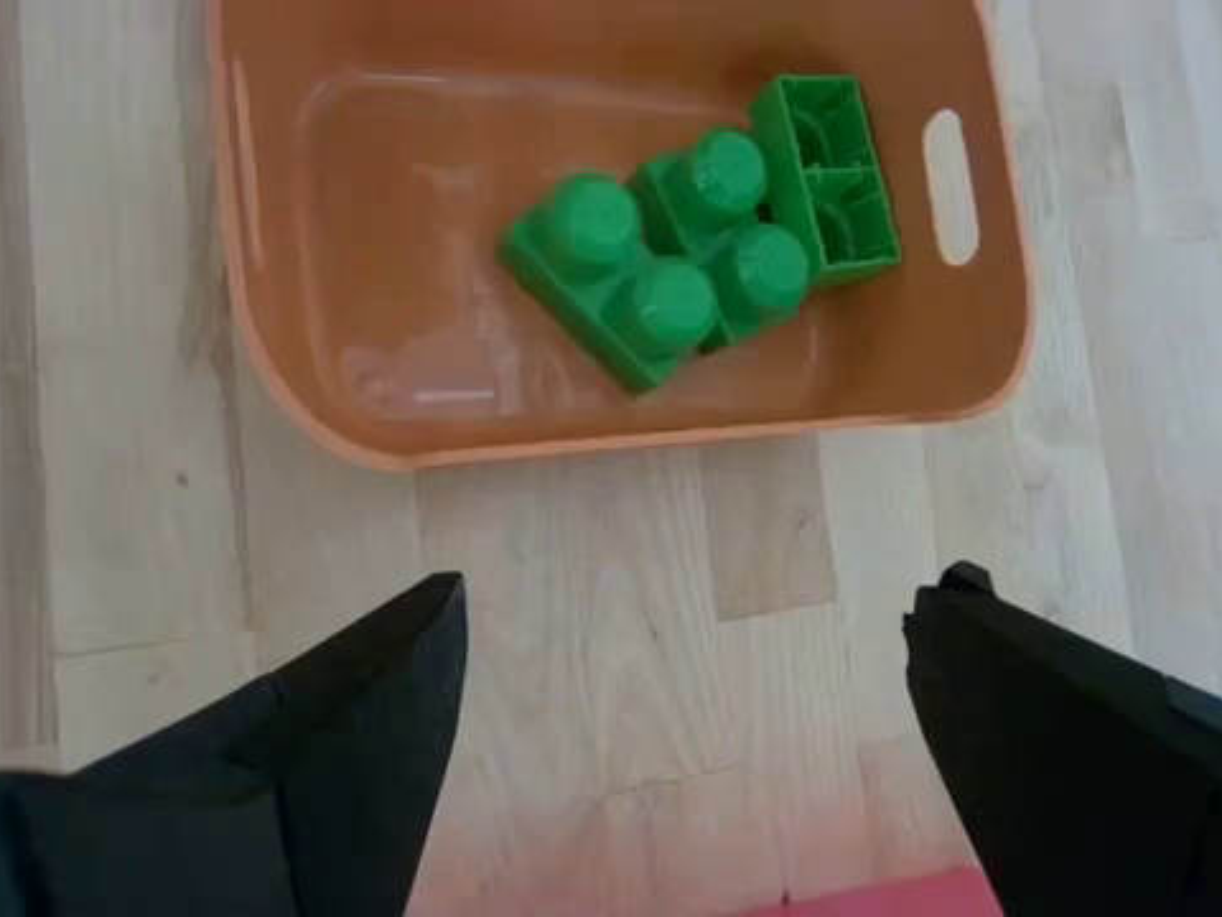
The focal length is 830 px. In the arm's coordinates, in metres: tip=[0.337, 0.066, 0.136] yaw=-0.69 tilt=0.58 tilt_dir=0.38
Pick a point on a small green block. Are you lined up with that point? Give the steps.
Small green block: at (627, 296)
Where the gripper would land: (488, 588)
Error right in the image ~ 0.033 m
Error up in the image ~ 0.081 m
Image right, in the arm's axes = (cos(yaw), sin(yaw)) = (cos(-0.69), sin(-0.69)) = (0.771, -0.637)
Image up, in the arm's axes = (-sin(yaw), cos(yaw)) = (0.637, 0.771)
Move = error right * image right + error up * image up = 0.033 * (0.771, -0.637) + 0.081 * (0.637, 0.771) = (0.077, 0.041) m
Target = tip + move = (0.337, 0.066) + (0.077, 0.041) = (0.414, 0.107) m
Distance to move = sqrt(0.077**2 + 0.041**2) = 0.087 m
Lined up (within 0.02 m)? 0.087 >= 0.02, so no
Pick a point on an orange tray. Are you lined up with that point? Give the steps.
Orange tray: at (411, 110)
Where the gripper would land: (488, 588)
Error right in the image ~ -0.028 m
Error up in the image ~ 0.143 m
Image right, in the arm's axes = (cos(yaw), sin(yaw)) = (cos(-0.69), sin(-0.69)) = (0.771, -0.637)
Image up, in the arm's axes = (-sin(yaw), cos(yaw)) = (0.637, 0.771)
Move = error right * image right + error up * image up = -0.028 * (0.771, -0.637) + 0.143 * (0.637, 0.771) = (0.070, 0.128) m
Target = tip + move = (0.337, 0.066) + (0.070, 0.128) = (0.407, 0.194) m
Distance to move = sqrt(0.070**2 + 0.128**2) = 0.146 m
Lined up (within 0.02 m)? 0.146 >= 0.02, so no
